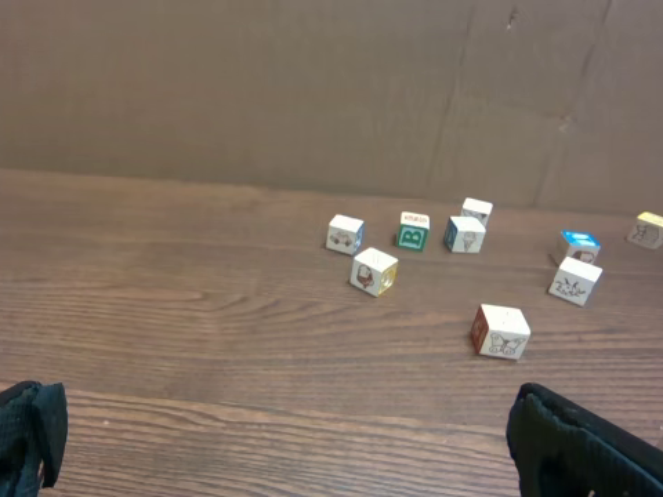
### How much more must the gripper move forward for its fingers to be level with the green-faced cube located at x=413, y=232 in inches?
14.2 inches.

